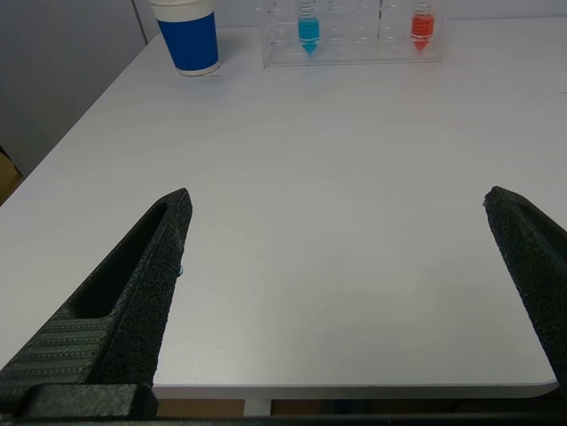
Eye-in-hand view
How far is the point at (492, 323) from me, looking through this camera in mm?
Roughly 220 millimeters.
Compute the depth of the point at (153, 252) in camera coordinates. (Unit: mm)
It's about 95 millimeters away.
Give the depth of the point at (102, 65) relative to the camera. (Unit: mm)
Estimated at 772 millimeters.
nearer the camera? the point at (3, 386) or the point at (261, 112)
The point at (3, 386) is the nearer one.
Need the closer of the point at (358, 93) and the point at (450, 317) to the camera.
The closer one is the point at (450, 317).
